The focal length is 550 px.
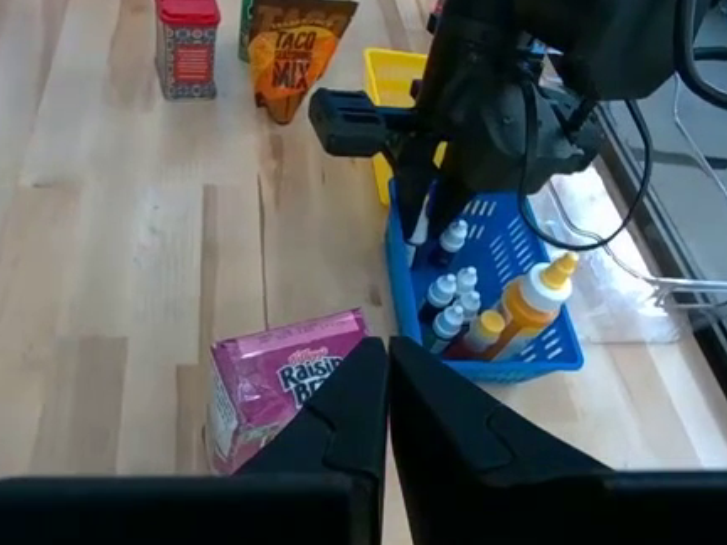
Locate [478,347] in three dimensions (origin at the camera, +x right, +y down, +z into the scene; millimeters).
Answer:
(73, 48, 354)

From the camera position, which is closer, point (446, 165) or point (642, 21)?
point (642, 21)

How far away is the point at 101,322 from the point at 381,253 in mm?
208

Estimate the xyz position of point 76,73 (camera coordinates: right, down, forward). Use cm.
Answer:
(-24.9, -17.3, 46.4)

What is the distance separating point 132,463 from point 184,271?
0.438 feet

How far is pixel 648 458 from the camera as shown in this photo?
39.1cm

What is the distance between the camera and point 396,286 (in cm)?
39.7

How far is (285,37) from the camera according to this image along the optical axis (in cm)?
43.4

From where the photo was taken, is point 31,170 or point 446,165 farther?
point 31,170

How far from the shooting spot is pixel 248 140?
0.47 m

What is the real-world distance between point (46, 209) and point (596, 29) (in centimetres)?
36.1

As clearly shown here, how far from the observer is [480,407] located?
0.08 m

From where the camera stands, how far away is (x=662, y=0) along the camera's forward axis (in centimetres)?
22.7

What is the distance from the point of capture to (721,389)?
444 millimetres

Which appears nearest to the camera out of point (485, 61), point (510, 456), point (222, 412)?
point (510, 456)

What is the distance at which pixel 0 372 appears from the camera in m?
0.31

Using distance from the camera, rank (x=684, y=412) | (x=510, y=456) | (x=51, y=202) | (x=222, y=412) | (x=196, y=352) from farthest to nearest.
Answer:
1. (x=684, y=412)
2. (x=51, y=202)
3. (x=196, y=352)
4. (x=222, y=412)
5. (x=510, y=456)

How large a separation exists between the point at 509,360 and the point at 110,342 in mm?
259

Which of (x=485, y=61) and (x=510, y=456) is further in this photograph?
(x=485, y=61)

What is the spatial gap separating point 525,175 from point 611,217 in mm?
279

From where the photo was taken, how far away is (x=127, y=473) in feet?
0.99

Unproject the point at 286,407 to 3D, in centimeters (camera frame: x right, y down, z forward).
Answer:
(-3.0, 5.4, 21.6)

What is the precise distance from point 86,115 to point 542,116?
355 millimetres
